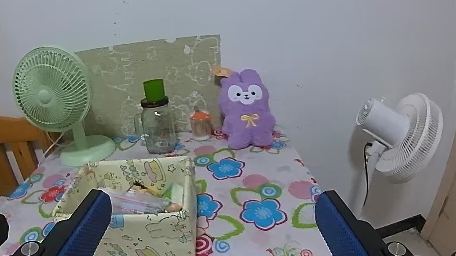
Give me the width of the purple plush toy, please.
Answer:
124mm
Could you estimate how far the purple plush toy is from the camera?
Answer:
681mm
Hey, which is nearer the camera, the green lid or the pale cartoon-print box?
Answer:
the pale cartoon-print box
